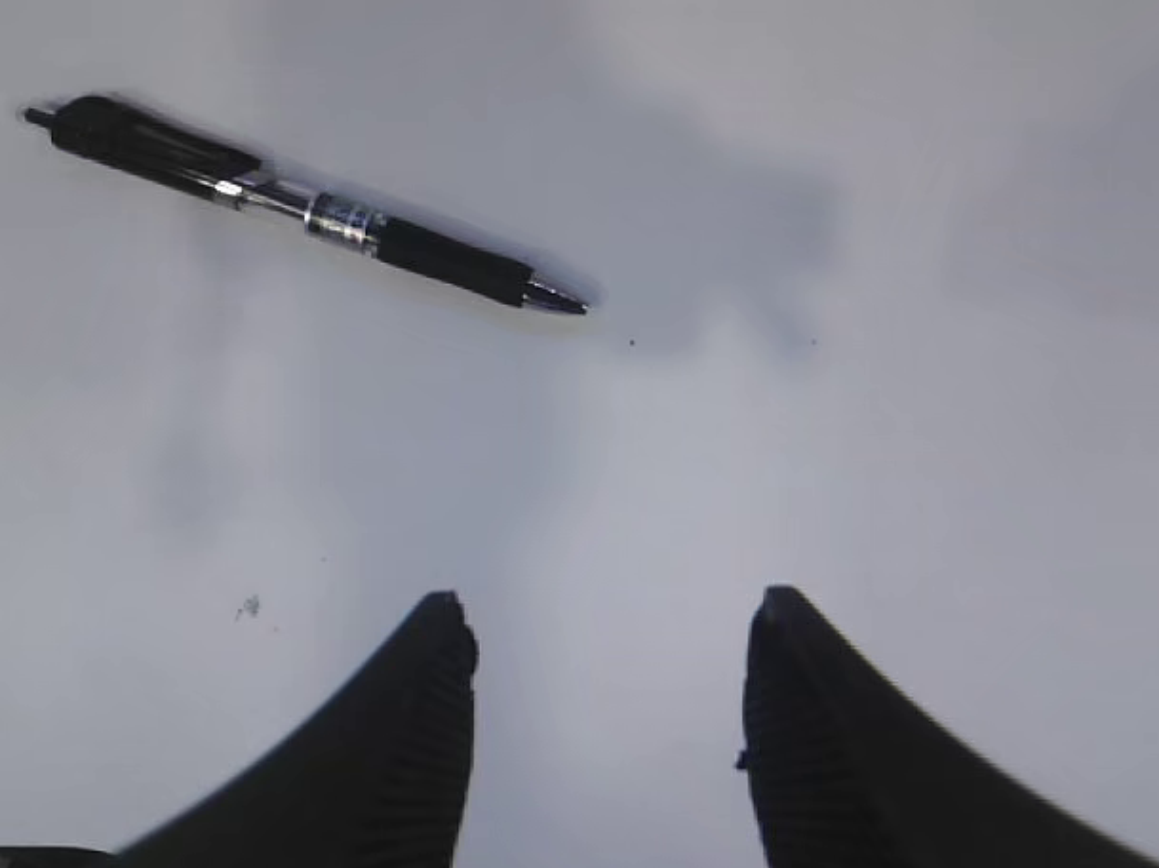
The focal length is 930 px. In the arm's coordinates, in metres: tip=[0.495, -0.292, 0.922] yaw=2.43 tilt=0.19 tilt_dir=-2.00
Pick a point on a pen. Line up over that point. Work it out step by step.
Pen: at (99, 128)
Where the gripper would land: (619, 399)
Offset right in the image ≈ -0.129 m
Offset up in the image ≈ 0.068 m
Image right, in the arm's axes = (cos(yaw), sin(yaw)) = (cos(2.43), sin(2.43)) = (-0.757, 0.653)
Image up, in the arm's axes = (-sin(yaw), cos(yaw)) = (-0.653, -0.757)
Move = offset right × image right + offset up × image up = -0.129 × (-0.757, 0.653) + 0.068 × (-0.653, -0.757) = (0.053, -0.136) m
Goal = tip + move = (0.495, -0.292) + (0.053, -0.136) = (0.548, -0.428) m
Distance to move = √(0.053² + (-0.136)²) = 0.146 m
Lined up before the move (within 0.02 m)? 0.146 ≥ 0.02, so no
